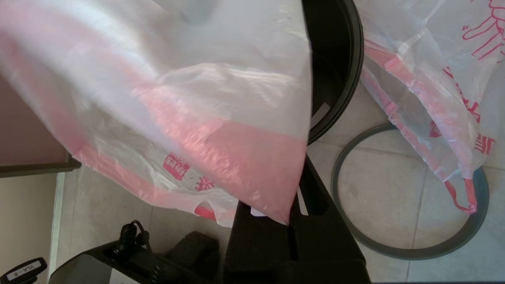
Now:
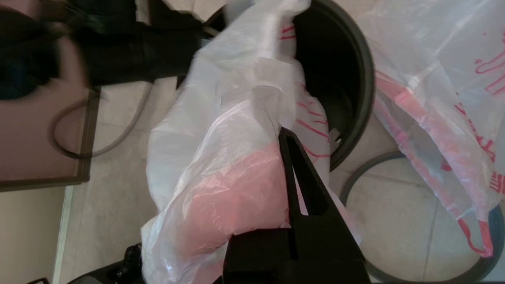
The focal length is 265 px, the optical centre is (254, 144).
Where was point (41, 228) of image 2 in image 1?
[34, 216]
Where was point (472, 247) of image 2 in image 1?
[458, 206]
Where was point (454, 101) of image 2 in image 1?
[442, 66]
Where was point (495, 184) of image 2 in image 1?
[480, 146]
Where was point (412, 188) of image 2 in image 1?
[402, 159]
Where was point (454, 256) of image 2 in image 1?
[441, 222]
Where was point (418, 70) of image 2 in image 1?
[408, 36]
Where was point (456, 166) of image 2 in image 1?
[443, 128]
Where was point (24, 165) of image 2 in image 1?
[12, 151]
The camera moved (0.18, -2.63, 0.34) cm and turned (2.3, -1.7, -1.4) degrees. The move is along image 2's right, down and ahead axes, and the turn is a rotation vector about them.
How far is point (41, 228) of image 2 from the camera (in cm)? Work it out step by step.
Same point in image 1: (34, 216)
Lens distortion: small
With the camera's turn undone = (34, 216) rotated by (-2.3, 1.7, 1.4) degrees = (43, 220)
Shift in y = 220 − 228 = -8 px, too small to triangulate
Depth by eye ≈ 87.6 cm
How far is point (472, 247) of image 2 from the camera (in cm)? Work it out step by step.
Same point in image 1: (458, 206)
Lens distortion: small
With the camera's turn undone = (458, 206) rotated by (-2.3, 1.7, 1.4) degrees = (471, 224)
Shift in y = 224 − 247 = -23 px
Pixels from centre = 224 − 144 = 80 px
Depth = (focal length × move down − pixels from centre × move ahead) / shift = (265 × (-2.63) − 80 × 0.34) / (-23) = (-696.95 − 27.2) / (-23) = -724.15 / (-23) = 31.5 cm
